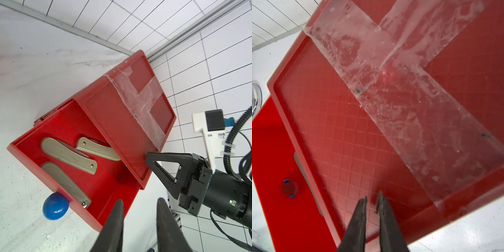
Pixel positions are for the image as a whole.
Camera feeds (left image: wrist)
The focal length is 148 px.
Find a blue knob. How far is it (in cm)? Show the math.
Pixel: (55, 205)
Edges: (46, 198), (64, 215)
Apparent size = √((64 - 46)² + (215 - 198)²) = 25 px
Physical size ≈ 3.0 cm
Distance = focal length · physical size / apparent size = 148 · 3.0 / 25 = 17.8 cm
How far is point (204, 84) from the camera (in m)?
0.576
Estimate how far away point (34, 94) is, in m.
0.364
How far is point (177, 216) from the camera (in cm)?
66.7
